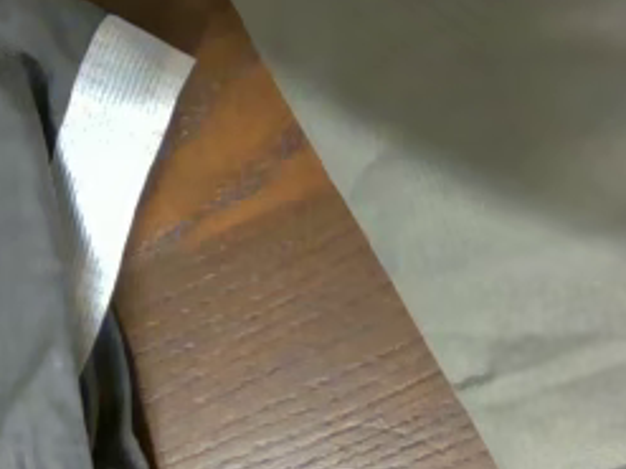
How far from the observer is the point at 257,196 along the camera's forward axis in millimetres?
204

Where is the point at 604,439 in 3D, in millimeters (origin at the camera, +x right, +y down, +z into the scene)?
(60, 43, 187)

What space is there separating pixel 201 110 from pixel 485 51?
2.64 inches

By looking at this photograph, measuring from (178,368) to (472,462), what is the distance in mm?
73

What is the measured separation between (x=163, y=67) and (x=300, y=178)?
4.3 centimetres

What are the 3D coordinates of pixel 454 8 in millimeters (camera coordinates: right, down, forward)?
(29, -49, 187)

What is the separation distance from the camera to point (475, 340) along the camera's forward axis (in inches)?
7.50

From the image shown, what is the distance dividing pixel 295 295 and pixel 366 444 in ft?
0.130

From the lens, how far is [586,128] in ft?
0.595

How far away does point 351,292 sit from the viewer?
20.2 centimetres

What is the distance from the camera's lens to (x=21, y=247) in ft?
0.692

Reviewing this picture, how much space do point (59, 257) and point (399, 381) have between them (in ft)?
0.298

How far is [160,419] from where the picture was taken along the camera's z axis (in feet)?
0.685

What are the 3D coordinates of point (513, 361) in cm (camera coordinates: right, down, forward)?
(4.2, 2.7, 18.8)

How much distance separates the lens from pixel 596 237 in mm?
181

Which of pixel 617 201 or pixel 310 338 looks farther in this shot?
pixel 310 338

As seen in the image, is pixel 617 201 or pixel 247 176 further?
pixel 247 176

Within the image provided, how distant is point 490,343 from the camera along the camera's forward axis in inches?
7.45

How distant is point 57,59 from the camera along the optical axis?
20.1 cm

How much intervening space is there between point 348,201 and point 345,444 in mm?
59

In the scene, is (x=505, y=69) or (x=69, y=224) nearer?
(x=505, y=69)
